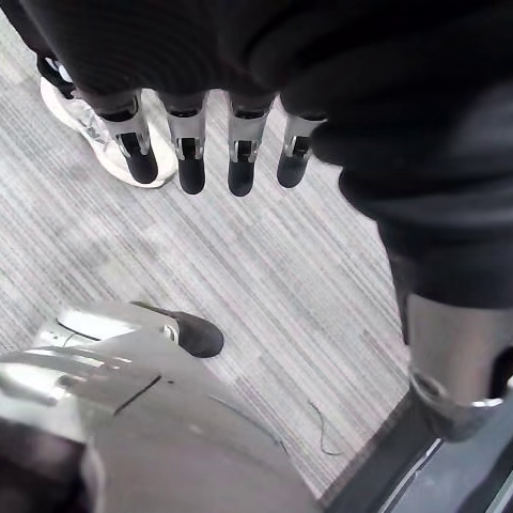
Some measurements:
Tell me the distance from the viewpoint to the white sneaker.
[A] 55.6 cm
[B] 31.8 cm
A
